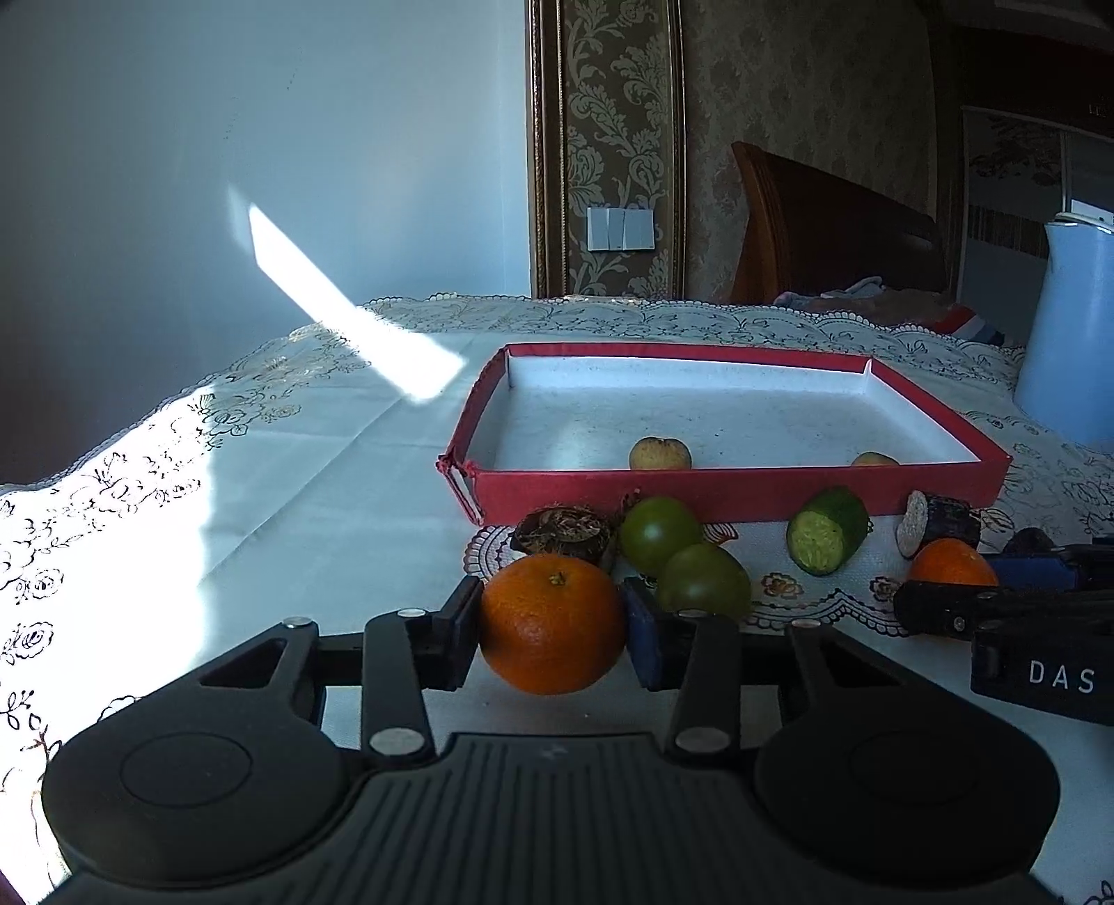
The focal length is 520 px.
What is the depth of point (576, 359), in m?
0.39
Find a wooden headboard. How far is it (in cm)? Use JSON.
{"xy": [818, 230], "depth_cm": 126.5}
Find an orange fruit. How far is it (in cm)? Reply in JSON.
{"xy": [551, 614], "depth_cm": 12.4}
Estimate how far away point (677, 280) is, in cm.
112.0
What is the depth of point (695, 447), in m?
0.31
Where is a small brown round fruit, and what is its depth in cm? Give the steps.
Pixel: (655, 454)
Opposite edges: (629, 453), (689, 453)
Apparent size = 689 - 629 = 60 px
Real size ≈ 3.0 cm
Depth = focal length × real size / apparent size = 520 × 3.0 / 60 = 26.0 cm
